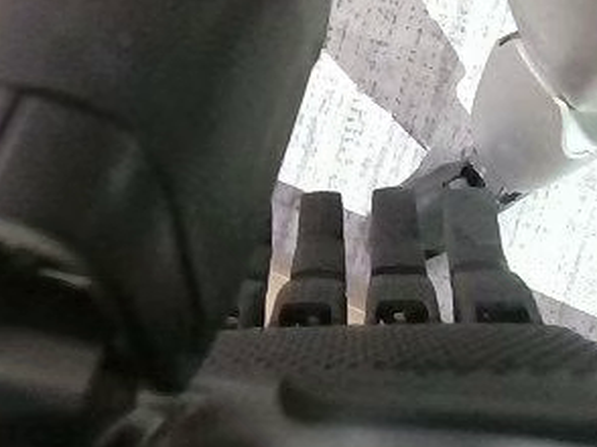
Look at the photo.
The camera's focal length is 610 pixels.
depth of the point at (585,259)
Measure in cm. It's roughly 56.0 cm from the lens.
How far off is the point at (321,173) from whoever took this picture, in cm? 60.4 cm from the camera.
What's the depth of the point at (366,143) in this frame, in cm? The depth is 59.3 cm.
